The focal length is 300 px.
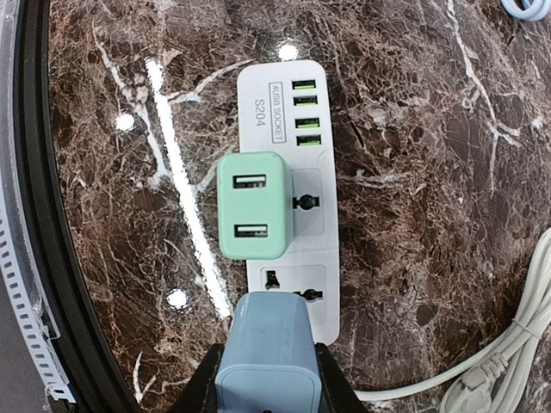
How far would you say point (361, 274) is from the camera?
0.17 m

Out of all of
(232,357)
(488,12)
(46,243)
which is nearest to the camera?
(232,357)

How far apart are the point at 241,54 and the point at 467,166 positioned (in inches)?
6.65

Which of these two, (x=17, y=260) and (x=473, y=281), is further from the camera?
(x=17, y=260)

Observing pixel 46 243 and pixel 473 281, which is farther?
pixel 46 243

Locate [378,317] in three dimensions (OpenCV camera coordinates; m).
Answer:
(0.072, 0.072, 0.174)

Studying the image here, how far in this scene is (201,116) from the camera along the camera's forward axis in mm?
186

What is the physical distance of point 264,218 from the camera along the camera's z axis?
106mm

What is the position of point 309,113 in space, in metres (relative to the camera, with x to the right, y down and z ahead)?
(0.022, -0.049, 0.147)

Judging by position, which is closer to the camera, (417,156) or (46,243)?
(417,156)

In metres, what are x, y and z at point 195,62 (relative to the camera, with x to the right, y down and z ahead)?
(-0.051, -0.101, 0.186)

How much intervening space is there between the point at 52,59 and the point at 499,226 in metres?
0.40

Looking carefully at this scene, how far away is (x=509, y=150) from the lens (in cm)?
15.8

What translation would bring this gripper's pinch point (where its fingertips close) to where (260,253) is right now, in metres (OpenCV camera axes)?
(-0.003, -0.035, 0.013)

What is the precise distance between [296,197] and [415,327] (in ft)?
0.40

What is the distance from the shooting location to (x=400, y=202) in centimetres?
17.1

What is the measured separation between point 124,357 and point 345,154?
0.23 metres

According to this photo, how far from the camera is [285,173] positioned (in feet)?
0.36

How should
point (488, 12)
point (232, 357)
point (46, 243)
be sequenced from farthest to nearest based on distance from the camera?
point (46, 243)
point (488, 12)
point (232, 357)

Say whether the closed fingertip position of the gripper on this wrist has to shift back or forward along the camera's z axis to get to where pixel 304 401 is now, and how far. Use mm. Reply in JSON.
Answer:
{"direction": "back", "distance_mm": 28}

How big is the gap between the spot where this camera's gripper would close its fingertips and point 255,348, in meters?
0.03

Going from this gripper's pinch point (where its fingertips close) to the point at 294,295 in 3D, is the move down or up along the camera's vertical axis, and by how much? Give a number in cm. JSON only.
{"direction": "up", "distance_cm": 2.0}

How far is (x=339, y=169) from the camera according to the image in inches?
6.91

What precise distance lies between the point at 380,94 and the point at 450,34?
0.08 meters

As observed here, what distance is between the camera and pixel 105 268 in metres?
0.20

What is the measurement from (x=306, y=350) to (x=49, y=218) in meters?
0.24

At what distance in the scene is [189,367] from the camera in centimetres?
19.2
